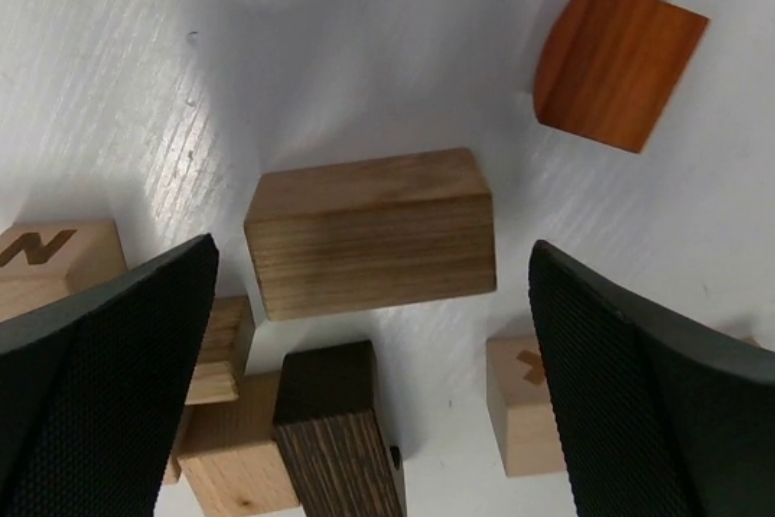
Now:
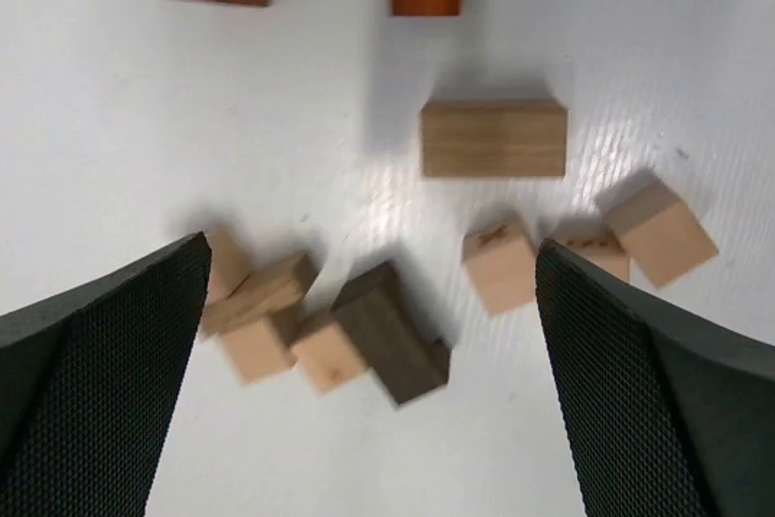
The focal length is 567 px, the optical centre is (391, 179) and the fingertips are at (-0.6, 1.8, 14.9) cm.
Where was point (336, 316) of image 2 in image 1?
[277, 435]
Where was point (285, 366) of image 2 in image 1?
[172, 475]
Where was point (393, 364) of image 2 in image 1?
[340, 506]
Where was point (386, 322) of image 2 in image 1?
[355, 456]
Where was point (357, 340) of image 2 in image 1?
[296, 470]
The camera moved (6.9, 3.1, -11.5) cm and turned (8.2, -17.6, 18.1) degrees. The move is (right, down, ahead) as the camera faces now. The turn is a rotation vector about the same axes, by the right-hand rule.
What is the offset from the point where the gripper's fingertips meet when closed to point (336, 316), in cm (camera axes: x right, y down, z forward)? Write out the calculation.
In image 1: (277, 435)
Lens distortion: small
Corrected for the turn = (277, 435) rotated by (-8.2, 17.6, -18.1) degrees = (555, 539)
Disparity in y = 539 - 316 = 223 px
Pixels from centre = 539 - 179 = 360 px
Depth = (focal length * move down - pixels from centre * move ahead) / disparity = (567 * 3.1 - 360 * (-11.5)) / 223 = (1757.7 - (-4140)) / 223 = 5897.7 / 223 = 26.4 cm
Right of the camera = (x - centre x) * depth / focal length = (336 - 391) * 26.4 / 567 = -2.6 cm
Down from the camera = (y - centre y) * depth / focal length = (316 - 179) * 26.4 / 567 = 6.4 cm
Offset = (right, down, depth) - fingertips = (-2.6, 6.4, 26.4) - (-0.6, 1.8, 14.9) = (-2.0, 4.6, 11.5) cm
Would closing now pinch that exact spot? no
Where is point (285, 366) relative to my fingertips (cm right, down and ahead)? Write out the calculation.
In image 1: (172, 475)
Lens distortion: small
Corrected for the turn = (172, 475) rotated by (-8.2, 17.6, -18.1) degrees = (461, 600)
Disparity in y = 600 - 366 = 234 px
Pixels from centre = 600 - 179 = 421 px
Depth = (focal length * move down - pixels from centre * move ahead) / disparity = (567 * 3.1 - 421 * (-11.5)) / 234 = (1757.7 - (-4841.5)) / 234 = 6599.2 / 234 = 28.2 cm
Right of the camera = (x - centre x) * depth / focal length = (285 - 391) * 28.2 / 567 = -5.3 cm
Down from the camera = (y - centre y) * depth / focal length = (366 - 179) * 28.2 / 567 = 9.3 cm
Offset = (right, down, depth) - fingertips = (-5.3, 9.3, 28.2) - (-0.6, 1.8, 14.9) = (-4.7, 7.5, 13.3) cm
Would closing now pinch that exact spot? no
